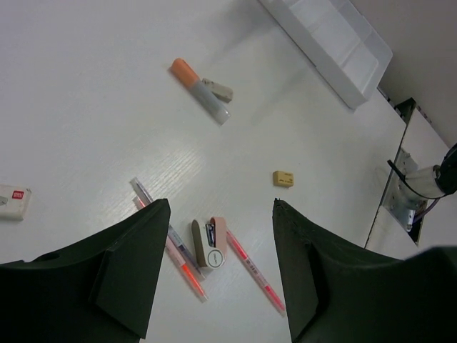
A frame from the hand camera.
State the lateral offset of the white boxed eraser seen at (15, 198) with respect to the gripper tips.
left: 0.204 meters

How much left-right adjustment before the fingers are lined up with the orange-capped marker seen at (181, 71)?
left: 0.065 meters

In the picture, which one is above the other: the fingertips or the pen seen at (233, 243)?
the fingertips

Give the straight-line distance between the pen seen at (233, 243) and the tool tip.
about 0.249 meters

